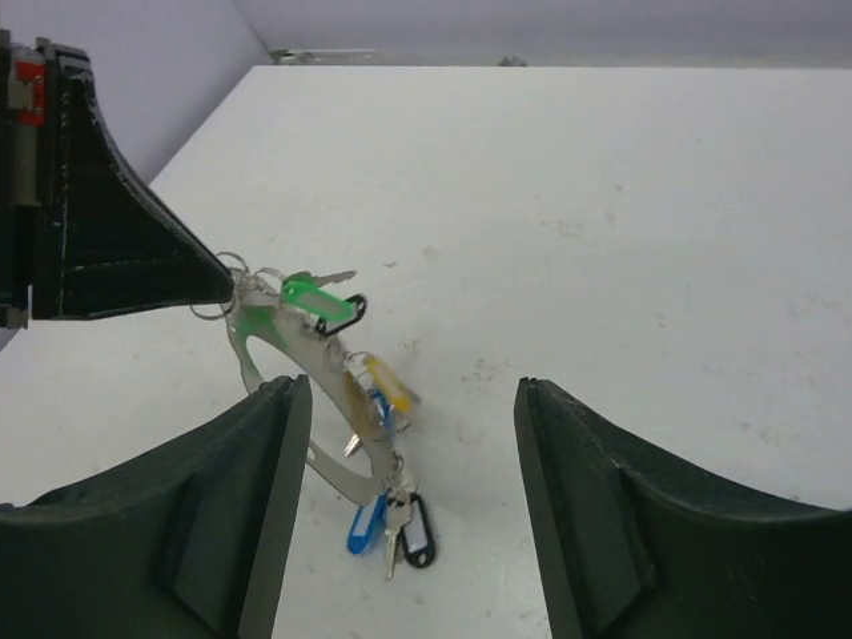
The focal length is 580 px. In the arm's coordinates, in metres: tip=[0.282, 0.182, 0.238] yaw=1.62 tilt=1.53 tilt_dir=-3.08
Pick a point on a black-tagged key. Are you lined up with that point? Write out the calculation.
Black-tagged key: pixel (417, 538)
Spot straight below the gripper: (570, 587)
Error right in the image ~ -0.091 m
Error up in the image ~ 0.037 m
Image right, in the arm's axes = (cos(yaw), sin(yaw)) = (cos(1.62), sin(1.62)) = (-0.049, 0.999)
Image up, in the arm's axes = (-sin(yaw), cos(yaw)) = (-0.999, -0.049)
Move = error right * image right + error up * image up = -0.091 * (-0.049, 0.999) + 0.037 * (-0.999, -0.049) = (-0.033, -0.093) m
New position = tip + move = (0.282, 0.182) + (-0.033, -0.093) = (0.249, 0.089) m
Distance to move = sqrt((-0.033)**2 + (-0.093)**2) = 0.099 m
Lined up (within 0.02 m)? 0.099 >= 0.02, so no
